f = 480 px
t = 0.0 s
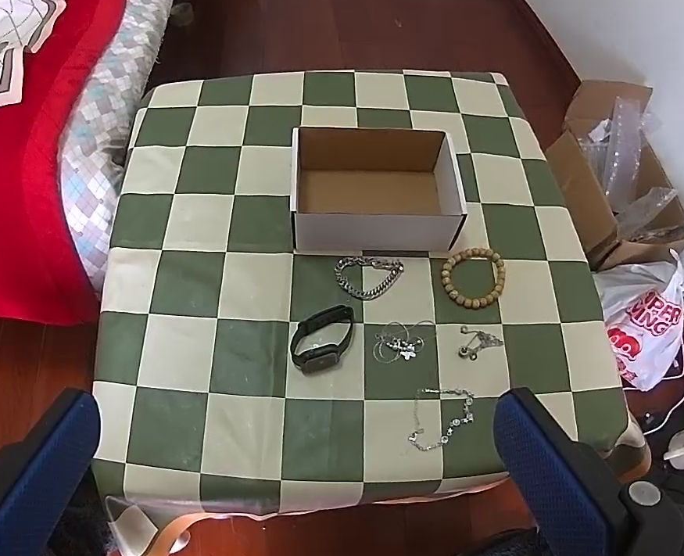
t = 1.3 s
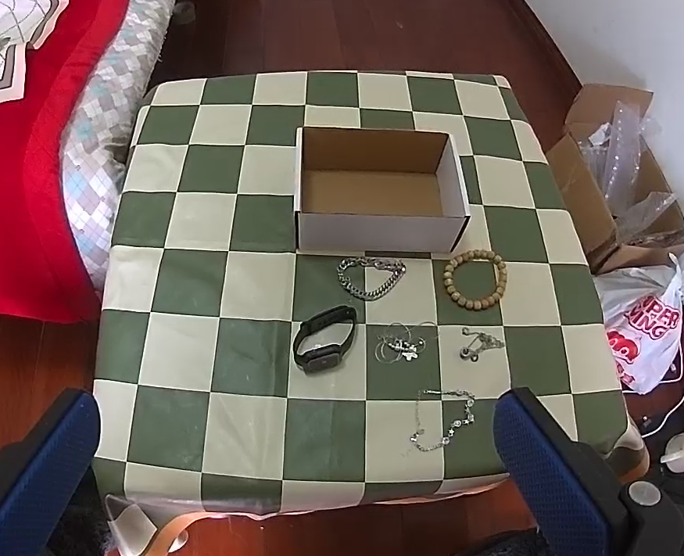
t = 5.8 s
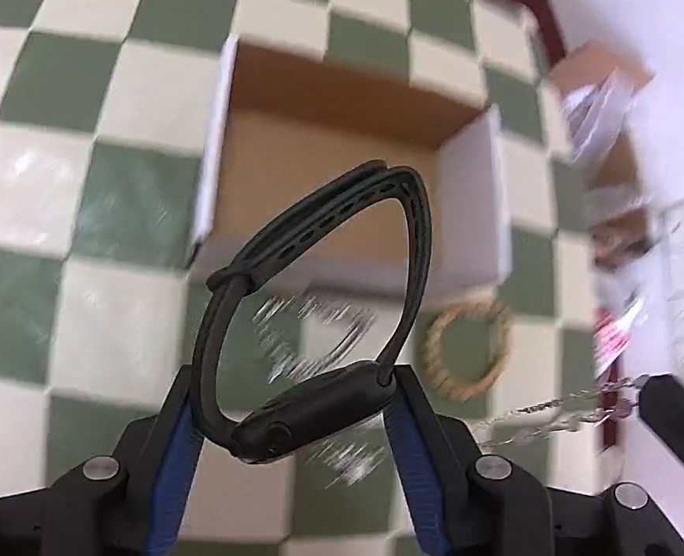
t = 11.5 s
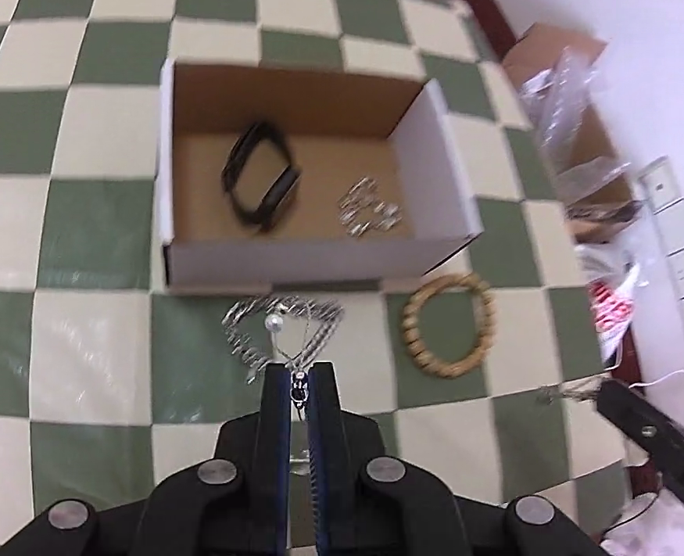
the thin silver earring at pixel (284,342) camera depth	28.6 cm
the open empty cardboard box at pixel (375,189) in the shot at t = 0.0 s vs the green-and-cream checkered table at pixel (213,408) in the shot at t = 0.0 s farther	The open empty cardboard box
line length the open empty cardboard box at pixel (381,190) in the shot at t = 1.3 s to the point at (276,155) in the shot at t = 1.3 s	13.8 cm
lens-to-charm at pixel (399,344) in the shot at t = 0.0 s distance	46.9 cm
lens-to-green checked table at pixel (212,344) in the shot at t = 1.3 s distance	45.7 cm
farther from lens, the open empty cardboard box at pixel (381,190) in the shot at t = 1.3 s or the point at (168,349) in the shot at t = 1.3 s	The open empty cardboard box at pixel (381,190) in the shot at t = 1.3 s
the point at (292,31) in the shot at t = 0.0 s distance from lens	139.1 cm
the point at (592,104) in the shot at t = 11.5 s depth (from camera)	89.0 cm
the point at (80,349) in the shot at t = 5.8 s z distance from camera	23.8 cm
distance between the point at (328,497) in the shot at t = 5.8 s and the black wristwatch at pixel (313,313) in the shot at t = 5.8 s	11.7 cm
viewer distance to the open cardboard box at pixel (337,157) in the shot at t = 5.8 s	31.9 cm
